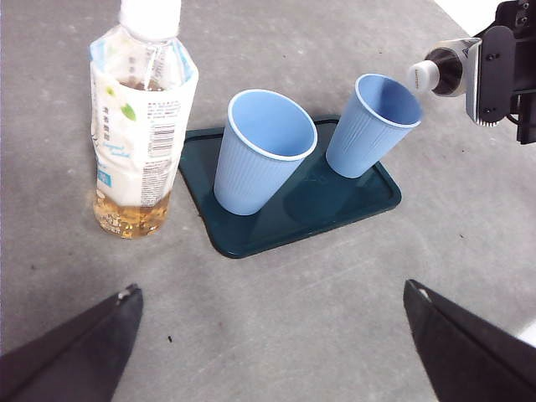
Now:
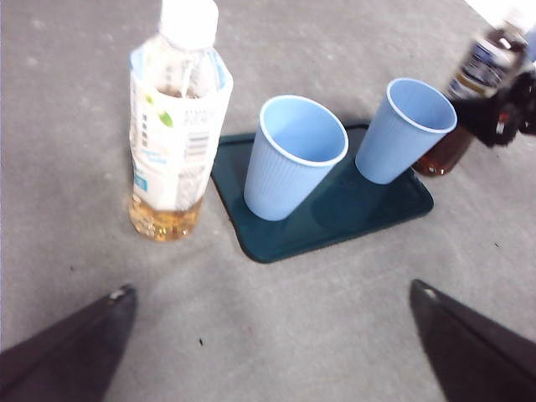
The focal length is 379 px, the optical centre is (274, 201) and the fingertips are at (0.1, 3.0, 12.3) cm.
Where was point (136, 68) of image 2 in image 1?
[97, 59]
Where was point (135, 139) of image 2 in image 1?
[97, 132]
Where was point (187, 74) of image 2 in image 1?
[150, 65]
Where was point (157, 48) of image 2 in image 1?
[119, 39]
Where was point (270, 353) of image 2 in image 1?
[242, 347]
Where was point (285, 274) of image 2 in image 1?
[256, 268]
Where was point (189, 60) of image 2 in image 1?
[151, 51]
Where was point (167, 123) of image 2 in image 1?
[130, 116]
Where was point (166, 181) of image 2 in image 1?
[130, 176]
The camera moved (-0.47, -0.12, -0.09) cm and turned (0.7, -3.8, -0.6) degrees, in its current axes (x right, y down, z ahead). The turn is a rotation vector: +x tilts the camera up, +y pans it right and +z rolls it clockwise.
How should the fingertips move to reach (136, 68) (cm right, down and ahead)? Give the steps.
In image 1: (97, 59)
Lens distortion: small
With the camera's turn undone = (97, 59) rotated by (-0.7, 3.8, 0.6) degrees = (129, 66)
Shift in x = 129 - 136 = -7 px, too small to triangulate
Depth: about 22.7 cm
Right of the camera = (x - centre x) * depth / focal length = (136 - 274) * 22.7 / 379 = -8.3 cm
Down from the camera = (y - centre y) * depth / focal length = (68 - 201) * 22.7 / 379 = -8.0 cm
Offset = (right, down, depth) - fingertips = (-8.3, -8.0, 22.7) - (0.1, 3.0, 12.3) = (-8.4, -11.0, 10.4) cm
If I closed now, would that point be between the fingertips? no
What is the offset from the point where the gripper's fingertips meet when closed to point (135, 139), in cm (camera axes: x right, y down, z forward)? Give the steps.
In image 1: (97, 132)
Lens distortion: small
With the camera's turn undone = (97, 132) rotated by (-0.7, 3.8, 0.6) degrees = (128, 137)
Shift in x = 128 - 135 = -7 px, too small to triangulate
Depth: about 26.4 cm
Right of the camera = (x - centre x) * depth / focal length = (135 - 274) * 26.4 / 379 = -9.7 cm
Down from the camera = (y - centre y) * depth / focal length = (139 - 201) * 26.4 / 379 = -4.3 cm
Offset = (right, down, depth) - fingertips = (-9.7, -4.3, 26.4) - (0.1, 3.0, 12.3) = (-9.8, -7.3, 14.1) cm
If I closed now, would that point be between the fingertips? no
